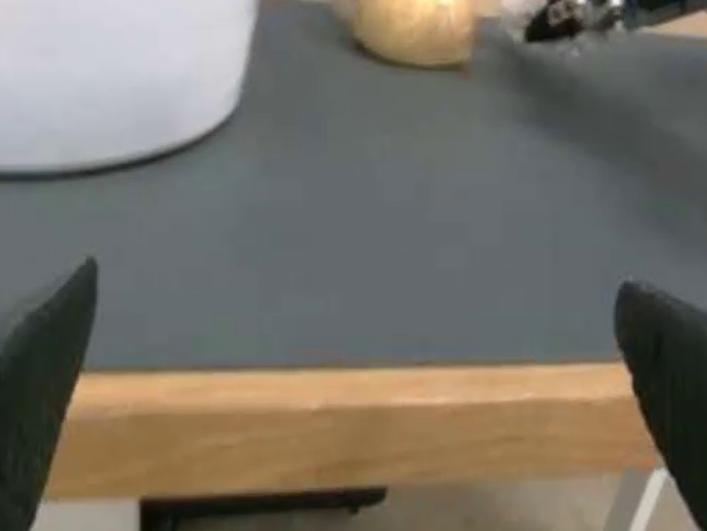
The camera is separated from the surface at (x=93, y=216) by 23.2 cm.
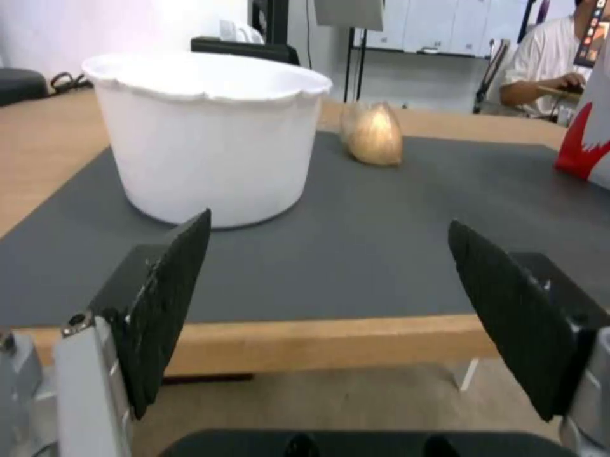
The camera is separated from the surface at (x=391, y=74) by 305.2 cm.
